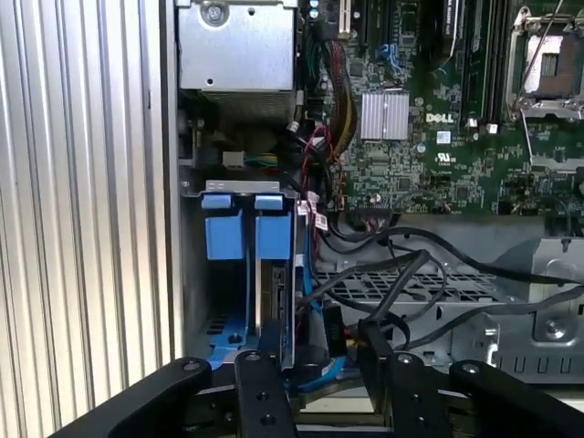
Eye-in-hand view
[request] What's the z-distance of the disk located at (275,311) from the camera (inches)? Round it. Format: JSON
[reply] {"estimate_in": 9}
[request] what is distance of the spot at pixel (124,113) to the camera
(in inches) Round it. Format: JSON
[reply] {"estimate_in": 14}
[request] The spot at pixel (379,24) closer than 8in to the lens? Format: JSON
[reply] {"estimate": false}
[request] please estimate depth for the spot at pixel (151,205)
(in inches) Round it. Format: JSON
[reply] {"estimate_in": 15}
